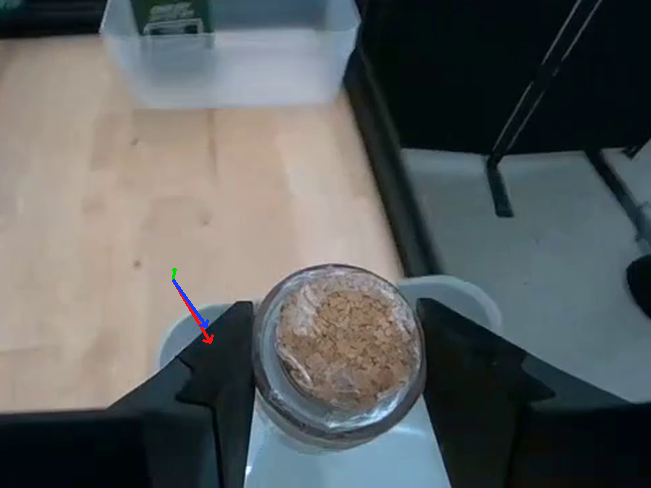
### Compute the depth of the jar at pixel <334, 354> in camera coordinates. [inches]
3.4

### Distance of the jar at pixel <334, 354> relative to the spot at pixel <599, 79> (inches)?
59.9

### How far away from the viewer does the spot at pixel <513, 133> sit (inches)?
56.3

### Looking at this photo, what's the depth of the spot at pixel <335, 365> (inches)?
3.4

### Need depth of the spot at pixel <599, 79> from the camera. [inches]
51.3

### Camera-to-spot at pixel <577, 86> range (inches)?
51.6

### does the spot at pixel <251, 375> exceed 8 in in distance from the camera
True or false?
false

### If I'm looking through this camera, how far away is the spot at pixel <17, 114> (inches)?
13.1

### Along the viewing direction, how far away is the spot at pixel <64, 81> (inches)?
14.2

